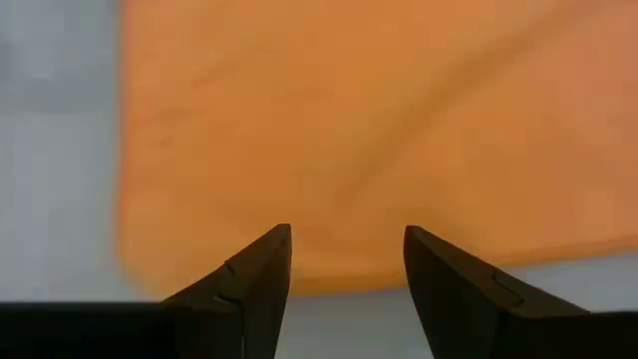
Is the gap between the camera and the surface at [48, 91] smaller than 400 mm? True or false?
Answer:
True
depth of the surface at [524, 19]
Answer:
Around 159 mm
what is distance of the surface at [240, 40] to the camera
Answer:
Around 171 mm
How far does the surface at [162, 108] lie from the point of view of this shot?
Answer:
Around 167 mm
